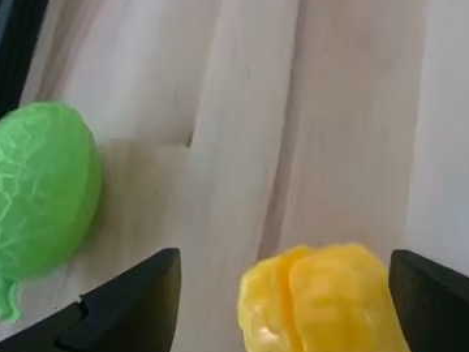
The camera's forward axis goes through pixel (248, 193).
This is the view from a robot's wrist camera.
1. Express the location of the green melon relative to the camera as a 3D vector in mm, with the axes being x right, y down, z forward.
(-75, 0, 143)
